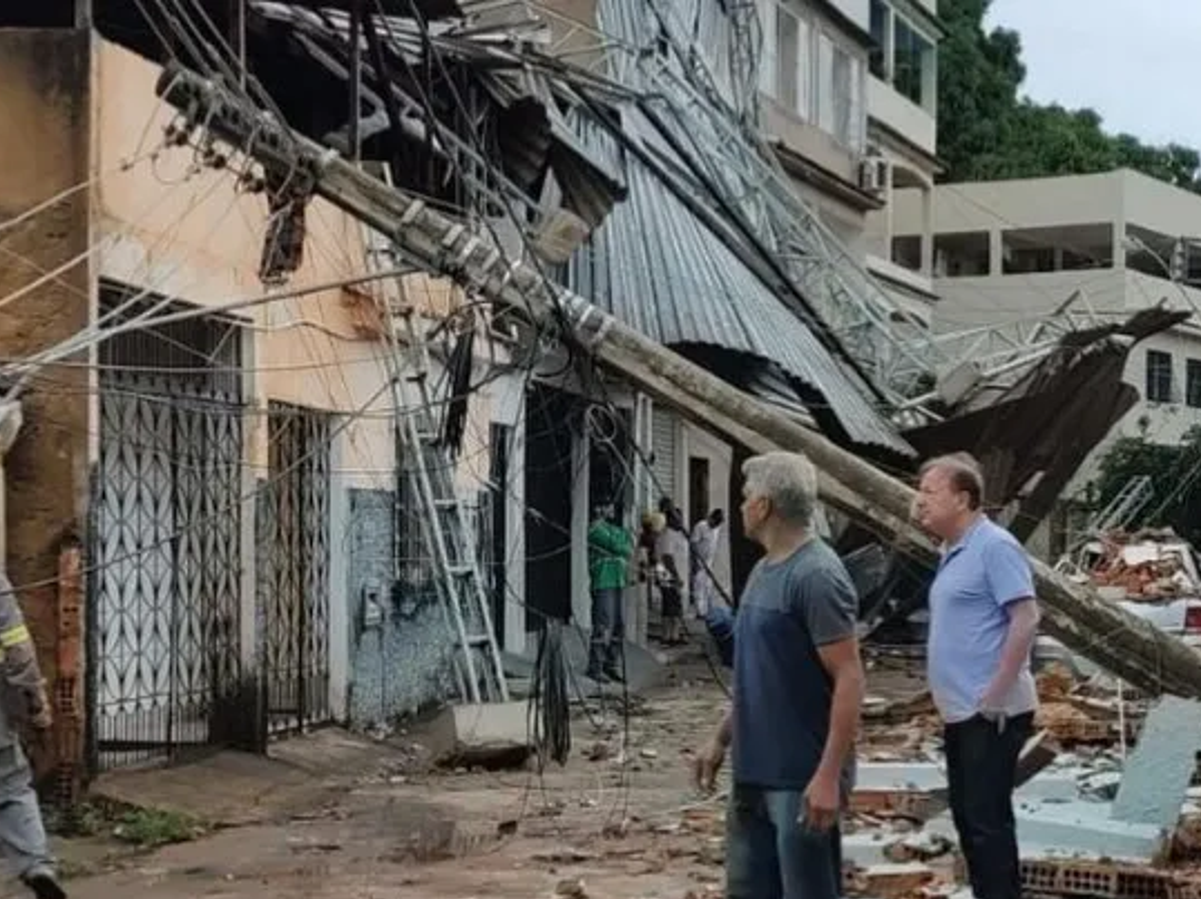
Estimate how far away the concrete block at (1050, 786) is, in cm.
944.5
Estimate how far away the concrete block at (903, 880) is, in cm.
813.3
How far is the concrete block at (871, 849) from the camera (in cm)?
885.2
